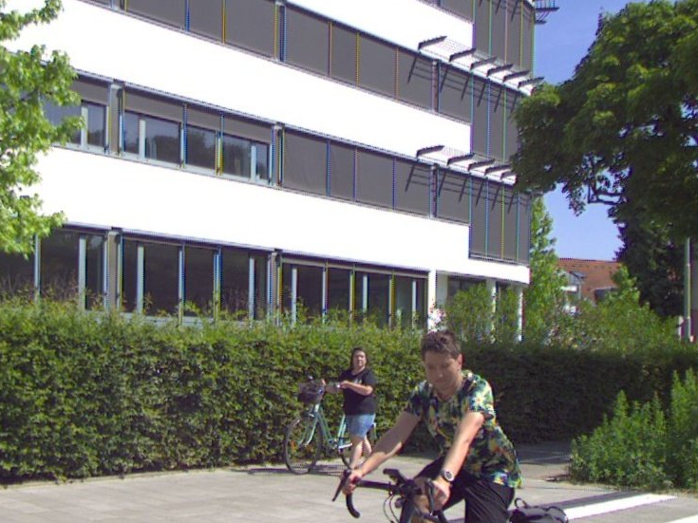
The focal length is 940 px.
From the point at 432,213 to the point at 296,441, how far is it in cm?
1872

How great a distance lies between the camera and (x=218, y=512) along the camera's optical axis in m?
8.24

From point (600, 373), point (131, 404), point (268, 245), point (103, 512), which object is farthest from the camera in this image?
point (268, 245)

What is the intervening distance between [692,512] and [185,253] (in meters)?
18.3

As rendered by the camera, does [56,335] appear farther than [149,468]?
No

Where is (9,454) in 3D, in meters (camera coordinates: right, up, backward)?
(-3.50, -1.91, -9.25)

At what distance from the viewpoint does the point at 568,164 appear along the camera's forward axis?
2051 cm

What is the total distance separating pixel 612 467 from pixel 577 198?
1330 centimetres

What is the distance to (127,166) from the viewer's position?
20.5 meters

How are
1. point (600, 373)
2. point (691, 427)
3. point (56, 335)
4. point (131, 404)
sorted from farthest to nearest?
point (600, 373) → point (691, 427) → point (131, 404) → point (56, 335)

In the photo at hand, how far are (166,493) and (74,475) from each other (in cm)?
140

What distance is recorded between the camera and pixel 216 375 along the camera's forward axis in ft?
36.8

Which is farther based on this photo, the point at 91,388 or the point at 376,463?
the point at 91,388

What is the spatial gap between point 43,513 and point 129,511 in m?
0.76

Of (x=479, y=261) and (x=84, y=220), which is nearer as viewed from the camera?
(x=84, y=220)

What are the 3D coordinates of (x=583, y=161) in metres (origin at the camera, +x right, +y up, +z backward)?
(5.18, 2.11, -23.28)

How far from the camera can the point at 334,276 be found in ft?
101

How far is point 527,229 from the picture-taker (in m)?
34.0

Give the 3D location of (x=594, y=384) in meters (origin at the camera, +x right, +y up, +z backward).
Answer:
(4.56, -2.31, -19.05)

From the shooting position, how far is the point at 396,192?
92.3 feet

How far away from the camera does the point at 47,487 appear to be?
9.03 meters

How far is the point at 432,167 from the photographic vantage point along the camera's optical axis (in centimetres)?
2948

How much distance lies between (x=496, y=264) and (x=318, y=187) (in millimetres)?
8884
